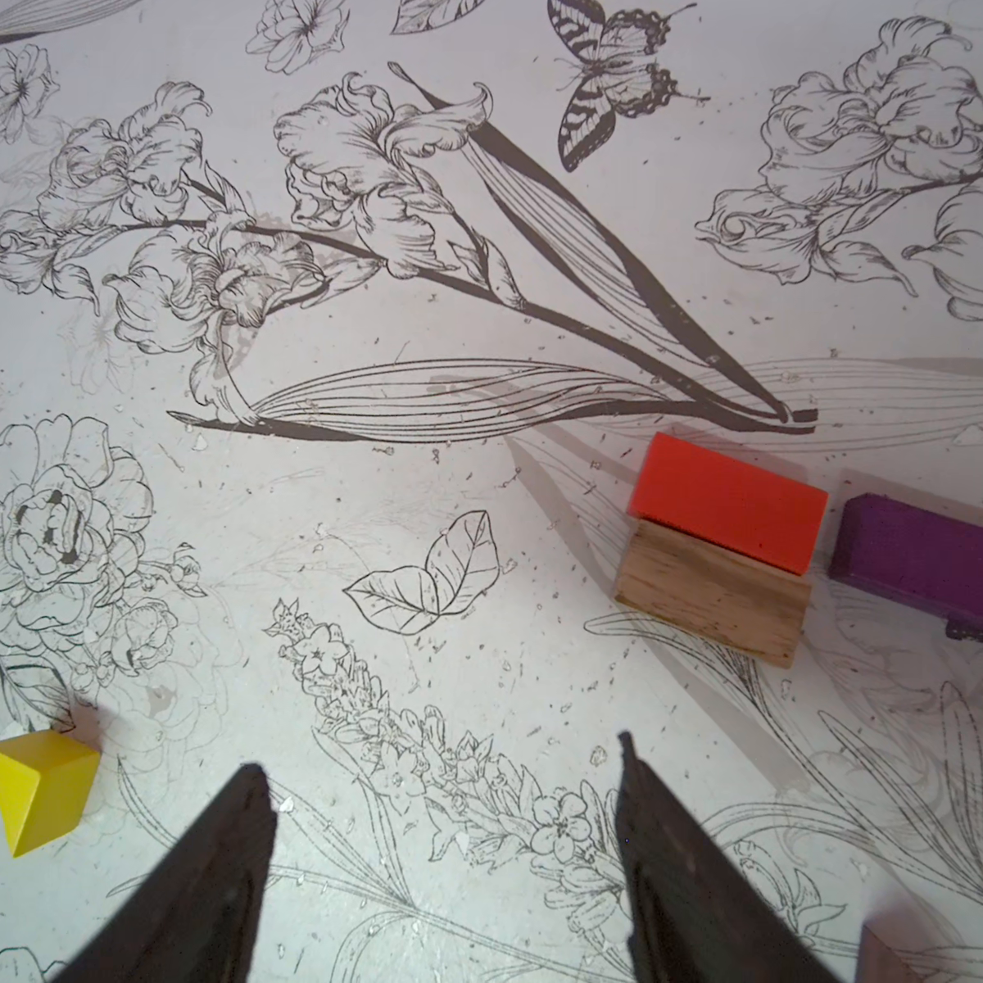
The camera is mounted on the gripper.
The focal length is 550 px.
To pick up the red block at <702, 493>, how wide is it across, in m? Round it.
0.03 m
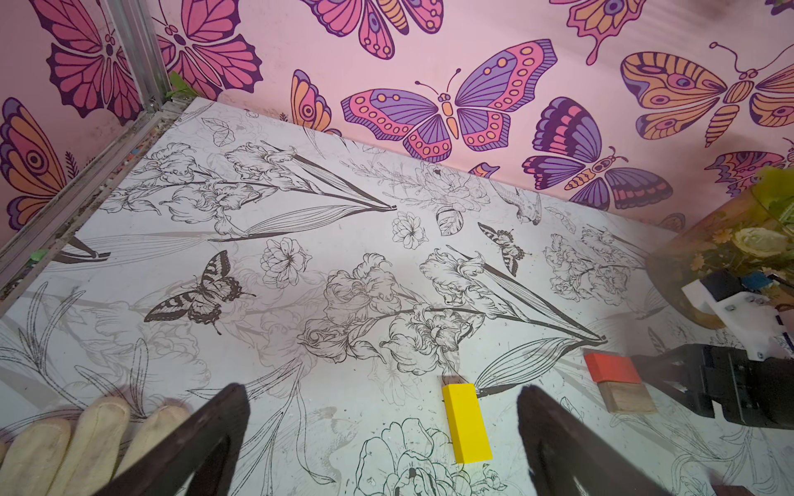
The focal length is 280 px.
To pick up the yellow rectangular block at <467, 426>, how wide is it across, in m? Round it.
0.03 m
